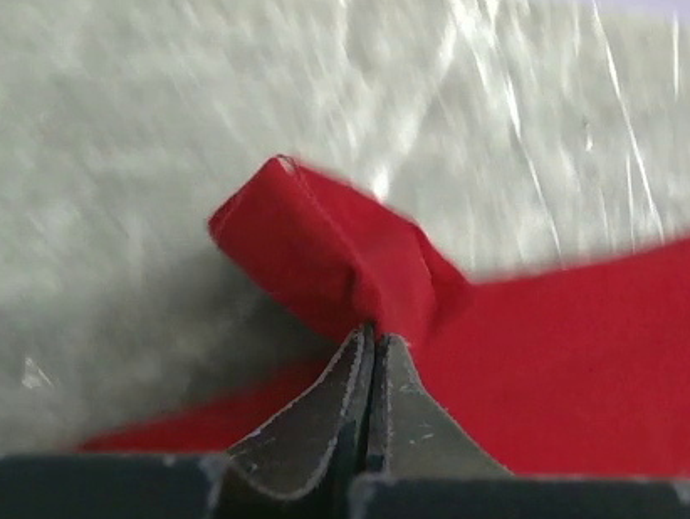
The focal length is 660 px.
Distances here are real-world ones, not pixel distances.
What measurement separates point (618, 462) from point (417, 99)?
9.30 inches

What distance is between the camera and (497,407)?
0.33 meters

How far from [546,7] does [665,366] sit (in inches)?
9.36

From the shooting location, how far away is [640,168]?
16.49 inches

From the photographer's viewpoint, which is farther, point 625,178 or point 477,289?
point 625,178

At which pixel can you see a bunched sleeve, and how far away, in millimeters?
[333, 257], 181 millimeters

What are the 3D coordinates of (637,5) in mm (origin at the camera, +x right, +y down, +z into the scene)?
(204, -178, 443)

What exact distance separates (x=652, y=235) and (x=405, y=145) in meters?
0.19

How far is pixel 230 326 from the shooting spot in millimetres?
277

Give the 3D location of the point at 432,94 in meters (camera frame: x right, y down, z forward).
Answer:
(0.046, -0.087, 0.345)

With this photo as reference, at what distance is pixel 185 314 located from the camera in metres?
0.27

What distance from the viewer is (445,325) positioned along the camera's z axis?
319mm

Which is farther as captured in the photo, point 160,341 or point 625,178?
point 625,178

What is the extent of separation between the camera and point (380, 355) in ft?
0.42

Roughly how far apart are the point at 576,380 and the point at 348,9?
23.3 cm

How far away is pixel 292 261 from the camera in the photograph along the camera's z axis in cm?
18.9

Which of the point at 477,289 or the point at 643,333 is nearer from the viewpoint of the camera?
the point at 477,289

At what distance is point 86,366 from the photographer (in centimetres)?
25.0
